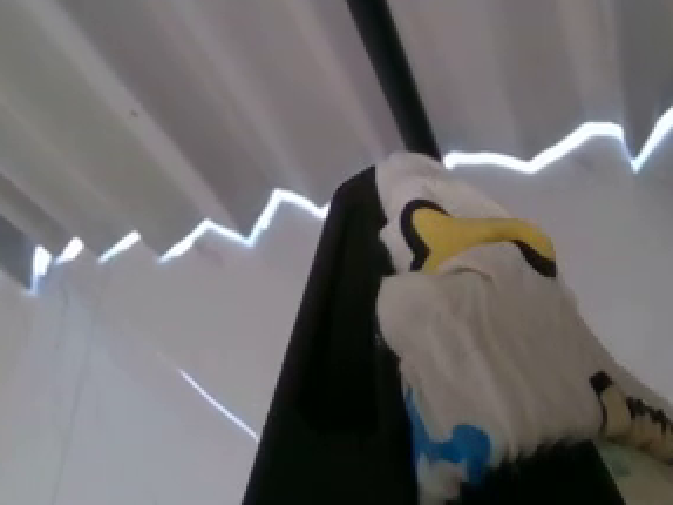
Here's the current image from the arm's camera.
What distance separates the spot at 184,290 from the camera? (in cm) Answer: It's about 154 centimeters away.
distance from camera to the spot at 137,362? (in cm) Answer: About 148 centimeters from the camera.
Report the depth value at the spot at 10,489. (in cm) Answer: The camera is 142 centimeters from the spot at 10,489.
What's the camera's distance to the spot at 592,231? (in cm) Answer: Around 131 centimeters.
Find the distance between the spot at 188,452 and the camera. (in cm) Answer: Estimated at 134 centimeters.
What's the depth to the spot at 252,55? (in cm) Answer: I'd estimate 123 centimeters.
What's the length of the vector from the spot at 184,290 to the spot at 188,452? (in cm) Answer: About 34 centimeters, straight-line.
